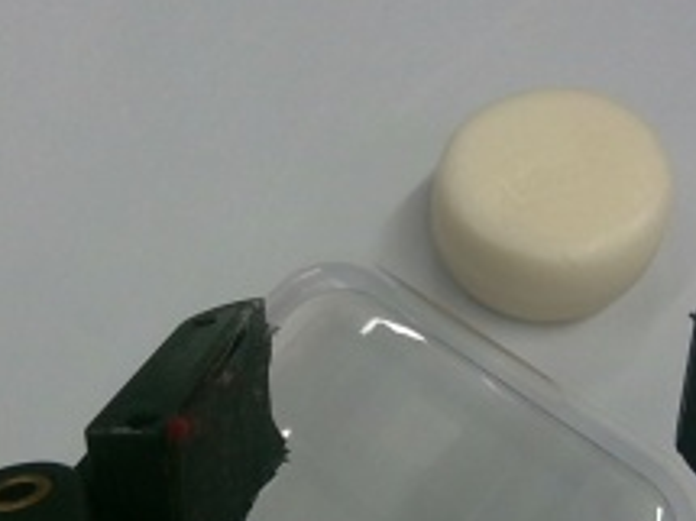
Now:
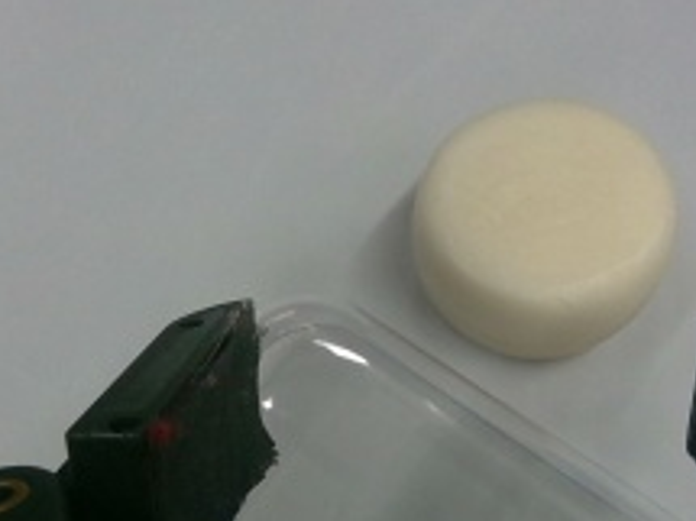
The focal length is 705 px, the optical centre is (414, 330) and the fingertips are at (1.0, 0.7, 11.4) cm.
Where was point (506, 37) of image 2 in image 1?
[524, 41]
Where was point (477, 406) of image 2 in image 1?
[490, 361]
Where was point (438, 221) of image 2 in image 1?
[456, 190]
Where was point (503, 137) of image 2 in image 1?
[517, 117]
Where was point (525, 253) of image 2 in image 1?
[534, 217]
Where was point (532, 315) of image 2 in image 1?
[540, 270]
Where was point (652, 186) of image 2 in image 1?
[651, 161]
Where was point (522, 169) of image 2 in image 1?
[533, 146]
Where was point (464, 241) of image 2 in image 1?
[479, 206]
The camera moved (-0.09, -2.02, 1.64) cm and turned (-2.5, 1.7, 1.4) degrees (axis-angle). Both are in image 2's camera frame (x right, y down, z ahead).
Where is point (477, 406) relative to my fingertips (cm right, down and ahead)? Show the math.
In image 1: (490, 361)
Lens distortion: small
Without the rotation = (490, 361) rotated by (2.5, -1.7, -1.4) degrees = (469, 329)
Shift in y = 329 - 406 = -77 px
Pixels from centre = 329 - 330 = -1 px
Depth = (focal length * move down - pixels from centre * move ahead) / shift = (705 * (-2.02) - (-1) * 1.64) / (-77) = (-1424.1 - (-1.64)) / (-77) = -1422.46 / (-77) = 18.5 cm
Right of the camera = (x - centre x) * depth / focal length = (477 - 414) * 18.5 / 705 = 1.7 cm
Down from the camera = (y - centre y) * depth / focal length = (406 - 330) * 18.5 / 705 = 2.0 cm
From the fingertips = (right, down, depth) - fingertips = (1.7, 2.0, 18.5) - (1.0, 0.7, 11.4) = (0.7, 1.3, 7.1) cm
If I closed now, would that point be between the fingertips? no
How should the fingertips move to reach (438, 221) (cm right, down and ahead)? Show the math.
In image 1: (456, 190)
Lens distortion: small
Without the rotation = (456, 190) rotated by (2.5, -1.7, -1.4) degrees = (432, 157)
Shift in y = 157 - 221 = -64 px
Pixels from centre = 157 - 330 = -173 px
Depth = (focal length * move down - pixels from centre * move ahead) / shift = (705 * (-2.02) - (-173) * 1.64) / (-64) = (-1424.1 - (-283.72)) / (-64) = -1140.38 / (-64) = 17.8 cm
Right of the camera = (x - centre x) * depth / focal length = (438 - 414) * 17.8 / 705 = 0.6 cm
Down from the camera = (y - centre y) * depth / focal length = (221 - 330) * 17.8 / 705 = -2.8 cm
From the fingertips = (right, down, depth) - fingertips = (0.6, -2.8, 17.8) - (1.0, 0.7, 11.4) = (-0.4, -3.5, 6.4) cm
If I closed now, would that point be between the fingertips? no
